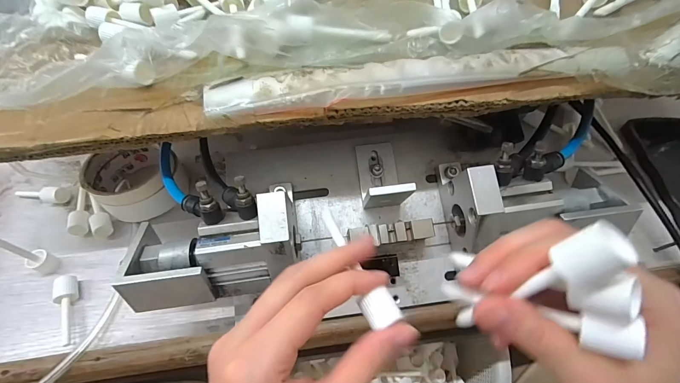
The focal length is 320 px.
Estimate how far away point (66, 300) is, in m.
0.29
